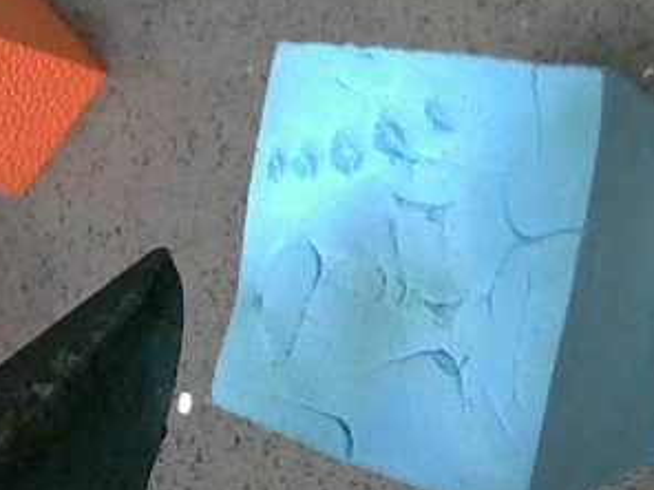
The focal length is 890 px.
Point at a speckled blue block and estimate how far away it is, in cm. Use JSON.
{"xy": [467, 224], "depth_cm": 12.5}
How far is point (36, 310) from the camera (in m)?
0.33
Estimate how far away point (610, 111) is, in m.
0.12
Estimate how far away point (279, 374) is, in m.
0.13
